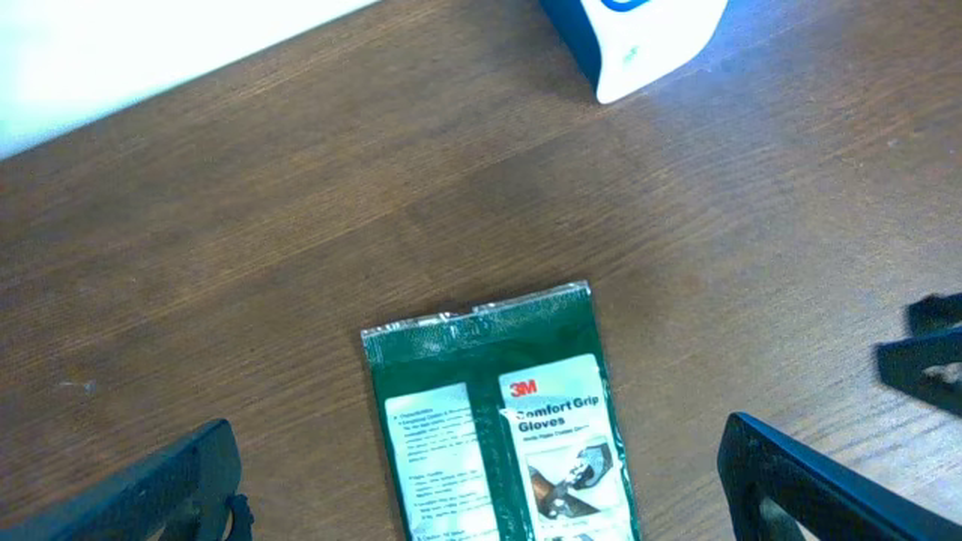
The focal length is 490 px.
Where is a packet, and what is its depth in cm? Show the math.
Position in the image: (505, 445)
Endpoints: (389, 459), (612, 410)
Size in the image = √((612 - 389)² + (459 - 410)²) = 228 px
Actual size ≈ 13.6 cm
Distance from the camera = focal length · actual size / size in the image = 490 · 13.6 / 228 = 29.2 cm
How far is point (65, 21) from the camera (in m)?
0.273
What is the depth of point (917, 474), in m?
0.295
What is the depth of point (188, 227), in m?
0.325
